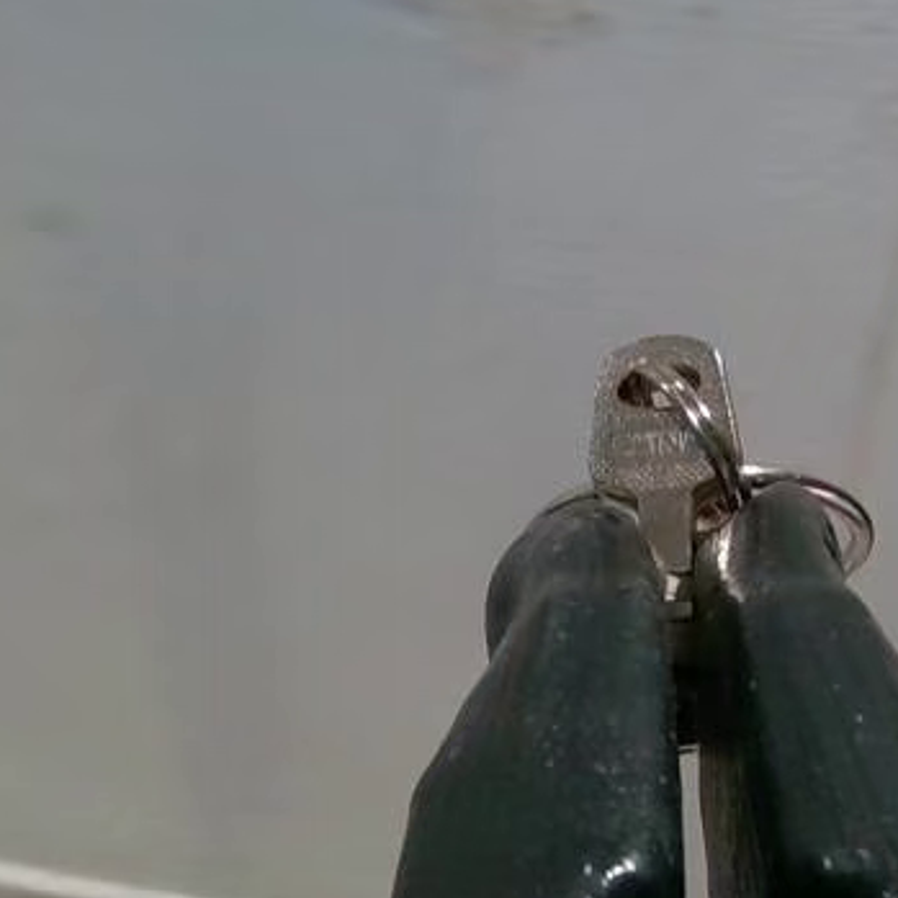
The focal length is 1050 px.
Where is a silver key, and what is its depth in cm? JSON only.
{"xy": [665, 449], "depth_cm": 9.6}
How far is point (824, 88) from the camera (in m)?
0.506
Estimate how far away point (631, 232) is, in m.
0.554
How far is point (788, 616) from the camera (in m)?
0.073
